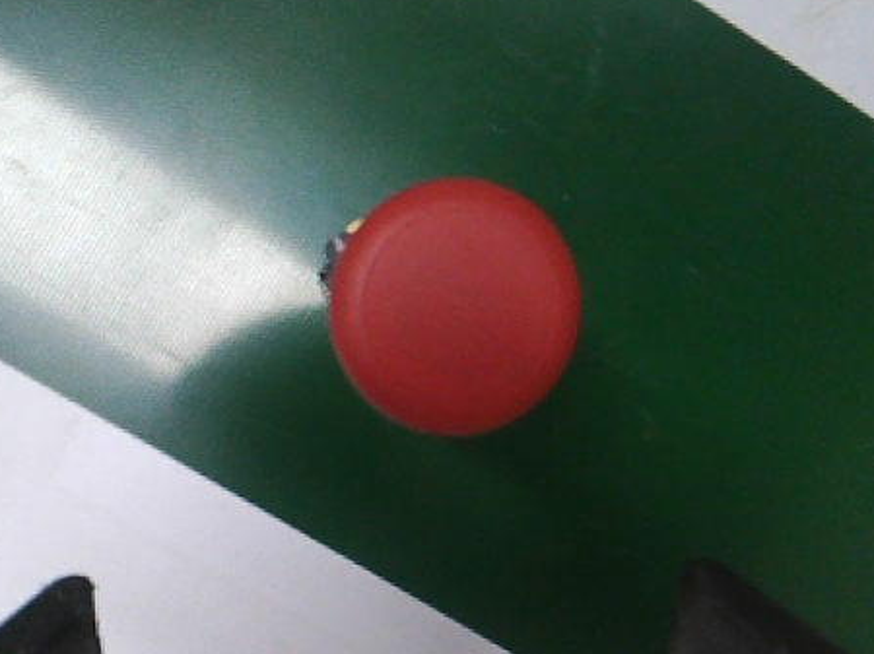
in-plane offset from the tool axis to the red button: Right by 6 mm, up by 40 mm.
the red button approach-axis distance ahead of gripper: 19 mm.
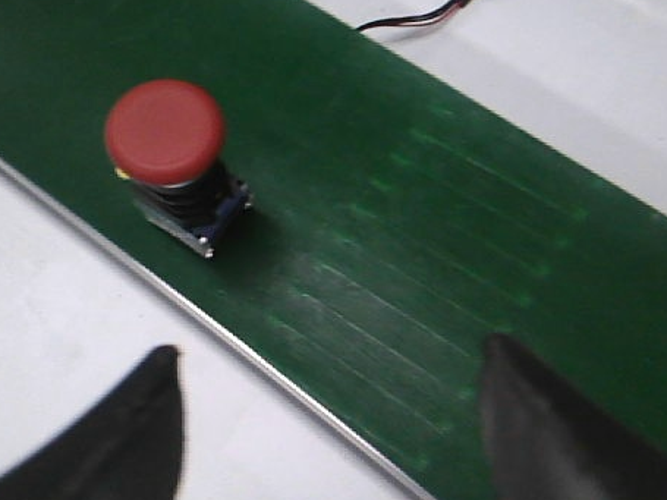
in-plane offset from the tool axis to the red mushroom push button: Left by 56 mm, up by 11 mm.
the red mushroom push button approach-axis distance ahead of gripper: 124 mm.
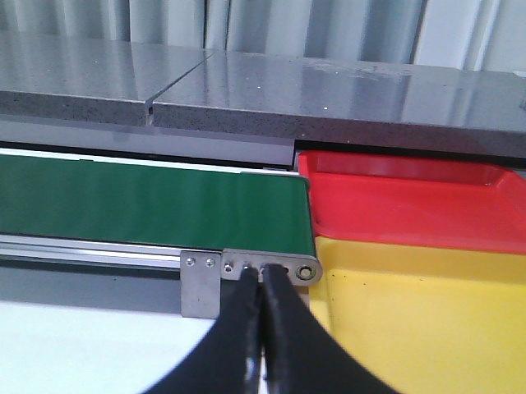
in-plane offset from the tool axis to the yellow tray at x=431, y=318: Right by 147 mm, down by 165 mm.
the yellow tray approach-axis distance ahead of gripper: 201 mm.
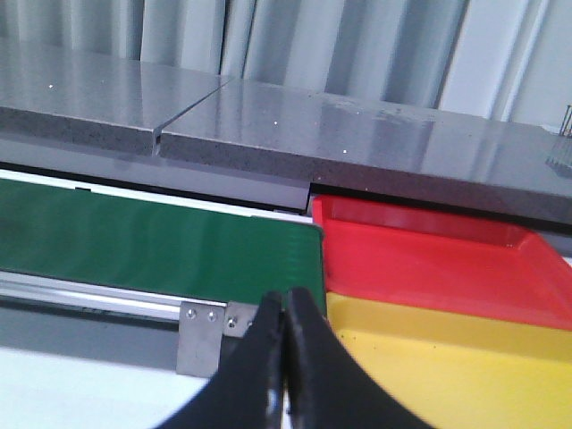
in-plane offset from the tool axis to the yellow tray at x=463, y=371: Right by 154 mm, down by 205 mm.
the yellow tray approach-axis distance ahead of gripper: 218 mm.
